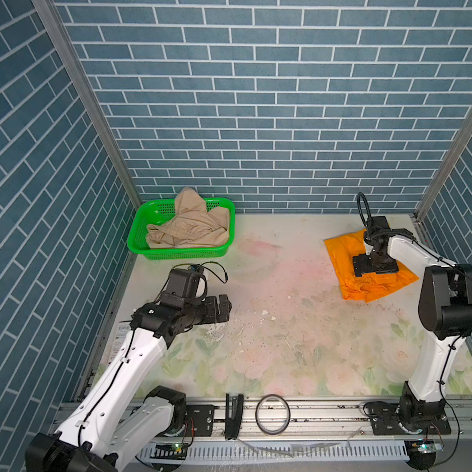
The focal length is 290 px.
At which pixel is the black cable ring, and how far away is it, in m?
(270, 396), 0.782 m
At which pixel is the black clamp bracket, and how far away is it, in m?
(235, 403), 0.762 m
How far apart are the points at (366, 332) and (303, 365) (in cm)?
22.9
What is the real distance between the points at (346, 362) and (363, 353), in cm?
6.1
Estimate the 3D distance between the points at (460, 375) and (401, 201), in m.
0.689
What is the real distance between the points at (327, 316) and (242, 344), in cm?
29.0
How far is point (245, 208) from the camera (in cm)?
127.9
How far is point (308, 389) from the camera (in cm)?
80.4
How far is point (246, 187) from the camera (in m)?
1.179
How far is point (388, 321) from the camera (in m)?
0.938
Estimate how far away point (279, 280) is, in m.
1.038
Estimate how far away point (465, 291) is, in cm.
54.8
